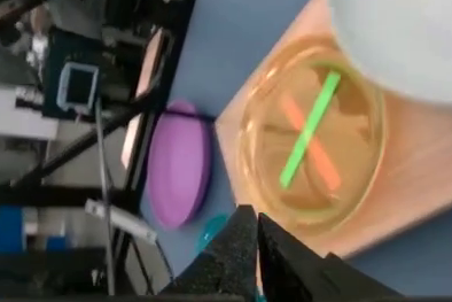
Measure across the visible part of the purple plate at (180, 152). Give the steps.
Real span ≈ 16.7 cm
Edges: (172, 227), (184, 117)
Apparent span = √((184 − 172)² + (227 − 117)²) = 111 px
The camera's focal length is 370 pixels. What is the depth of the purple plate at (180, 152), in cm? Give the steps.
Distance = focal length × real span / apparent span = 370 × 16.7 / 111 = 55.7 cm
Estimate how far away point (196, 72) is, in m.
0.57
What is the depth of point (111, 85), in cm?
275.3
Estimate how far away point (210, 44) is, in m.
0.55
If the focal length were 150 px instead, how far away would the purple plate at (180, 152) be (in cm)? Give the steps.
Distance = focal length × real span / apparent span = 150 × 16.7 / 111 = 22.6 cm
